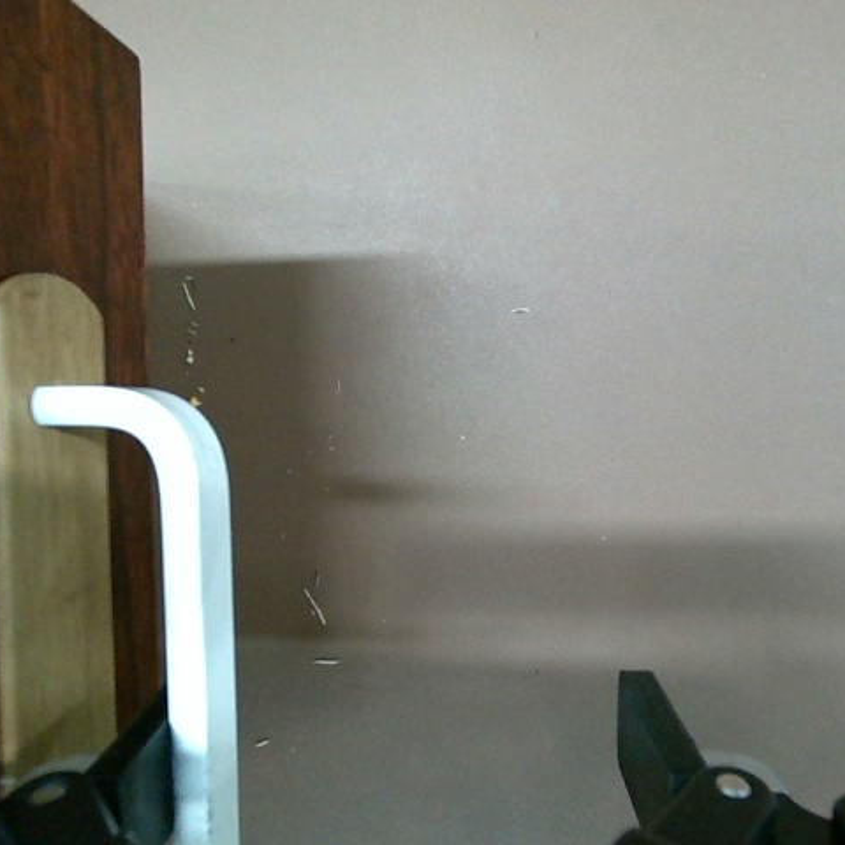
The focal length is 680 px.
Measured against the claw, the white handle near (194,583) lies left.
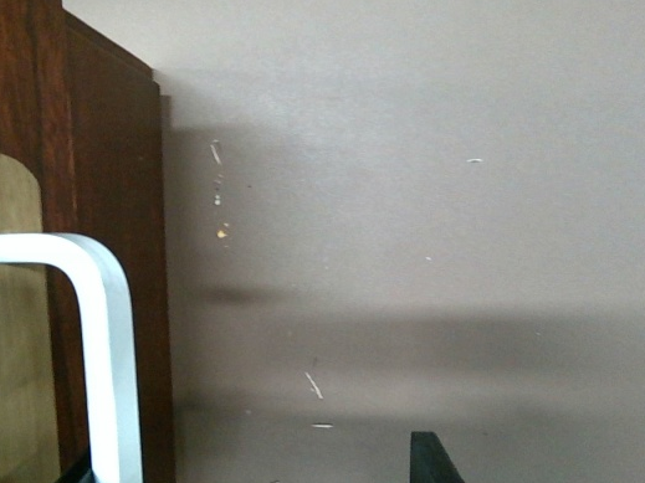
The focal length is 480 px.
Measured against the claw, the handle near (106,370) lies left.
